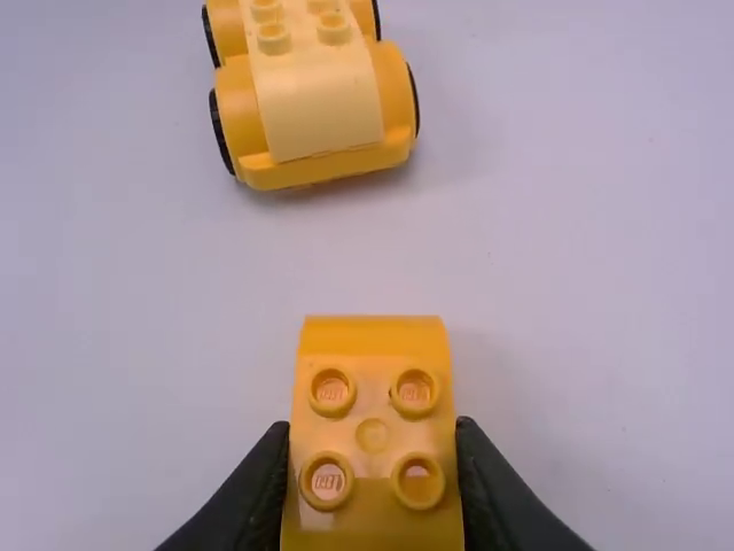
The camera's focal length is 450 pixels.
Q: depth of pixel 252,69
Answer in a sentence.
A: From the lens, pixel 252,69 is about 0.12 m away.
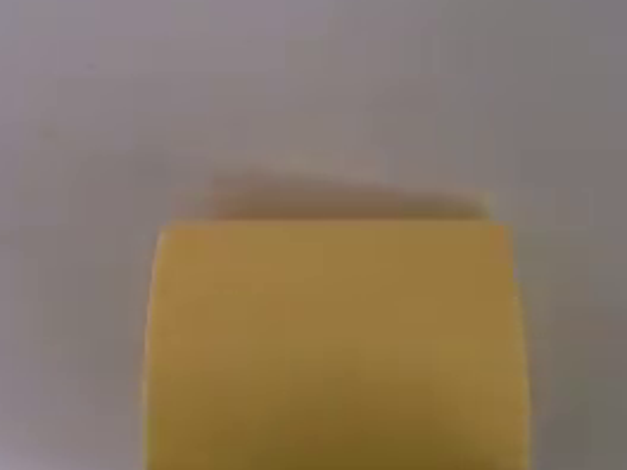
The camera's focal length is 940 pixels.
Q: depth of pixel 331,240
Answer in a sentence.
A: From the lens, pixel 331,240 is about 0.09 m away.
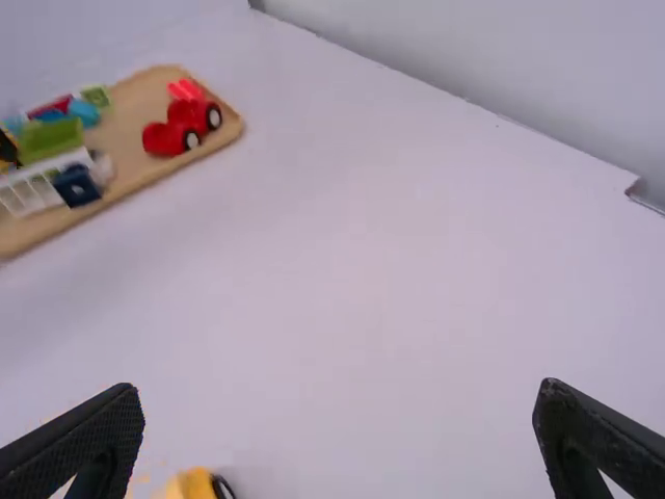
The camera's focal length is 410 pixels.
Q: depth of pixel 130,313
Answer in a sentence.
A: From the lens, pixel 130,313 is about 0.33 m away.
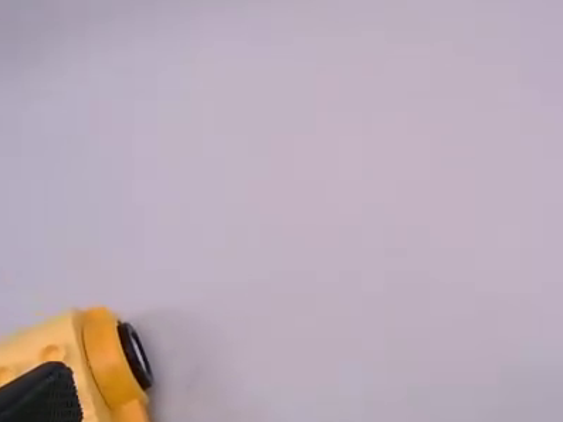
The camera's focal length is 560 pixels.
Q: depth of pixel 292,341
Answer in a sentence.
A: From the lens, pixel 292,341 is about 0.23 m away.
